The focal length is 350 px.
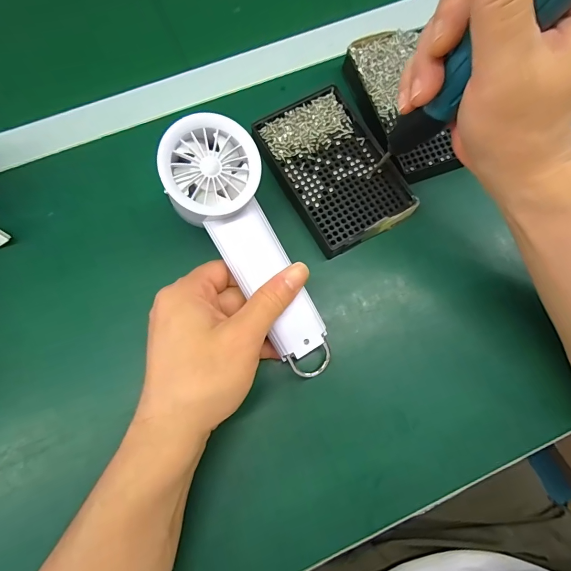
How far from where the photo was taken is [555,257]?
22.5 centimetres

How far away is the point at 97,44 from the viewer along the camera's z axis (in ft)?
3.33

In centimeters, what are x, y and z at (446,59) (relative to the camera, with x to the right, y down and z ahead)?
(8.8, -12.3, 19.0)

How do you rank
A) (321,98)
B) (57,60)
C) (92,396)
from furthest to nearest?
(57,60)
(321,98)
(92,396)

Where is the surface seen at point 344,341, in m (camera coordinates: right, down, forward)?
(0.049, 0.046, 0.289)

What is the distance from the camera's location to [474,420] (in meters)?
0.28

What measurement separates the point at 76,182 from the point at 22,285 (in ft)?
0.33

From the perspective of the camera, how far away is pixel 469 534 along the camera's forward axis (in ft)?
1.17

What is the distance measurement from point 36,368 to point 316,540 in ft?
0.83

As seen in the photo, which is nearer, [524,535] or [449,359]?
[449,359]

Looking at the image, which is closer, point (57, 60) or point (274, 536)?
point (274, 536)

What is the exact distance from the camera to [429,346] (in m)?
0.29

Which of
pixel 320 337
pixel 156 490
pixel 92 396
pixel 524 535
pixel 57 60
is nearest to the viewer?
pixel 156 490

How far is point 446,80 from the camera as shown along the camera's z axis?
19.6 centimetres

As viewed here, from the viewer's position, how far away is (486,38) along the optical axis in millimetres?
154

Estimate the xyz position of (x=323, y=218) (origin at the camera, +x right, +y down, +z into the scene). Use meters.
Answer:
(0.033, -0.057, 0.300)

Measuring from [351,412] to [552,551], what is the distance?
0.905 ft

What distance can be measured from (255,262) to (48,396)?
199mm

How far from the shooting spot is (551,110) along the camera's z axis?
0.566ft

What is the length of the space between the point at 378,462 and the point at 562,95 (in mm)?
256

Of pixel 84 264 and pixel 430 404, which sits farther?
pixel 84 264

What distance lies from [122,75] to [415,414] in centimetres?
128.0

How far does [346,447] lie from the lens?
27.2 cm
